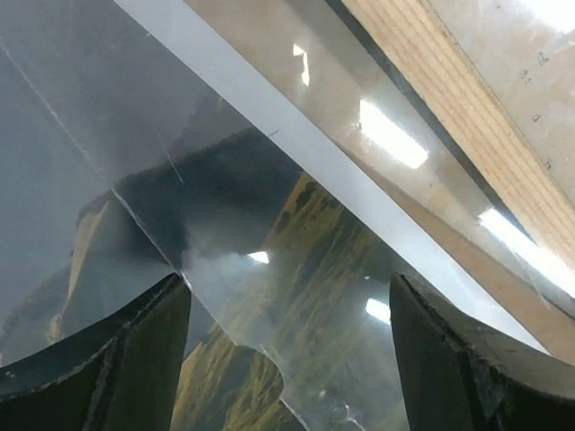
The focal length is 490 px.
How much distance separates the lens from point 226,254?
16.5 centimetres

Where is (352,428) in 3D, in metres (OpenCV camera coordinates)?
(0.029, 0.093, 0.211)

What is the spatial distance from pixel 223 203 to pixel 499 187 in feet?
0.282

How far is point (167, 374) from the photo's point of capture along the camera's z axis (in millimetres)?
119

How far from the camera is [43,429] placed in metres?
0.061

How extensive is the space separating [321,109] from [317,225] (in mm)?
39

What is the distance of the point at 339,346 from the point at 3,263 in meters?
0.121

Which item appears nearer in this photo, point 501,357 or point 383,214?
point 501,357

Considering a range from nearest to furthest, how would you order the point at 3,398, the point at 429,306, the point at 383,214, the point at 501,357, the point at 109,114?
the point at 3,398
the point at 501,357
the point at 429,306
the point at 109,114
the point at 383,214

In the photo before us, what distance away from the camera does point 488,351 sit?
8.5 cm

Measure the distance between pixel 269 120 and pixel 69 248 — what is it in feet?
0.249

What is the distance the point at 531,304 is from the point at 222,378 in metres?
0.128

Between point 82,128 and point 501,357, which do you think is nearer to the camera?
point 501,357

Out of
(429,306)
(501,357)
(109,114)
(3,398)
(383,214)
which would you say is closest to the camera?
(3,398)

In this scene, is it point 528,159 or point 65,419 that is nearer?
point 65,419

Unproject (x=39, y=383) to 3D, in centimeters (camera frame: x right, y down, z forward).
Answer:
(-3.5, 2.3, 6.7)

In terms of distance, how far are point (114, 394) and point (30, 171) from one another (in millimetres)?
86

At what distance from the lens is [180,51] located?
135mm

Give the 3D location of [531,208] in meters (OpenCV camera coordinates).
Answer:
(0.078, -0.002, 0.154)

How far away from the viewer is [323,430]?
0.209m

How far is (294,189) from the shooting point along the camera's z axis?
0.157 metres

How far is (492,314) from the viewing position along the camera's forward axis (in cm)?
19.4

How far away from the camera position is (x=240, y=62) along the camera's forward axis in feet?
0.454
